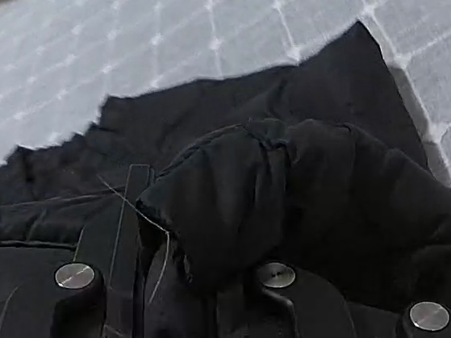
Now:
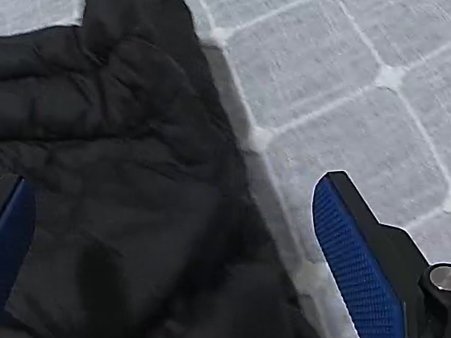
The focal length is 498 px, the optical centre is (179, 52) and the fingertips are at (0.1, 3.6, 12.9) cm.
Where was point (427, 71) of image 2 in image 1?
out of view
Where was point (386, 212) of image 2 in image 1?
out of view
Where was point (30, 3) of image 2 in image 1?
[248, 49]
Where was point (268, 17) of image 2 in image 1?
[435, 42]
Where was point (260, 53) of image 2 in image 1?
[431, 70]
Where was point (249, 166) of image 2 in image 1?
[429, 153]
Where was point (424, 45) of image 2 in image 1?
out of view
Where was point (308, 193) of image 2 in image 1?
out of view
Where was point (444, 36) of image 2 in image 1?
out of view
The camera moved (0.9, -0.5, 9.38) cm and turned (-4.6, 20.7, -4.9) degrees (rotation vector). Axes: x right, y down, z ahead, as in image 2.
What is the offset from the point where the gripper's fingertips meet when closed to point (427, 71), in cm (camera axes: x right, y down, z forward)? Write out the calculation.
Same point in image 1: out of view, so can't triangulate
Estimated depth ≈ 22.0 cm
Right of the camera ≈ 12.0 cm
Down from the camera ≈ 0.9 cm
Offset = (right, down, depth) − fingertips = (12.0, 0.9, 22.0) − (0.1, 3.6, 12.9) = (11.9, -2.7, 9.1) cm
Between the fingers? no
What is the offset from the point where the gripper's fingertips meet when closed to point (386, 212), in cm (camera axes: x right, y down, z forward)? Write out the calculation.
Same point in image 1: out of view, so can't triangulate
Estimated depth ≈ 18.5 cm
Right of the camera ≈ 8.5 cm
Down from the camera ≈ 6.6 cm
Offset = (right, down, depth) − fingertips = (8.5, 6.6, 18.5) − (0.1, 3.6, 12.9) = (8.4, 3.0, 5.6) cm
Between the fingers? no
